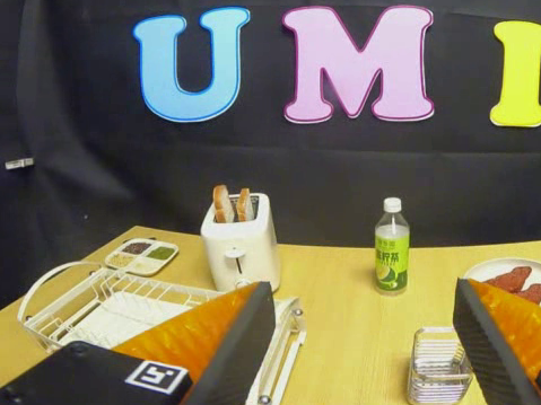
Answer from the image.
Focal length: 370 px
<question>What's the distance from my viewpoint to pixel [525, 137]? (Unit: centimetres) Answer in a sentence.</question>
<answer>Pixel [525, 137] lies at roughly 74.2 cm from the camera.</answer>
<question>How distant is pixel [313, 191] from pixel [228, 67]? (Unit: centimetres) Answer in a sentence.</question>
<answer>The distance from pixel [228, 67] to pixel [313, 191] is 40.2 cm.</answer>
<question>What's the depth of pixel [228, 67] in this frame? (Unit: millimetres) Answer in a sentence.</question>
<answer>The distance between the lens and pixel [228, 67] is 829 mm.</answer>
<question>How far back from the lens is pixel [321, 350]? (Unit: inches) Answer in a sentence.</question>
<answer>In camera coordinates, pixel [321, 350] has a depth of 21.7 in.</answer>
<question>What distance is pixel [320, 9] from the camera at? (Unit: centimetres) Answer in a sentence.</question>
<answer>The camera sees pixel [320, 9] at a depth of 73.3 cm.</answer>
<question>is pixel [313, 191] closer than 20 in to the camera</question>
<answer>No</answer>
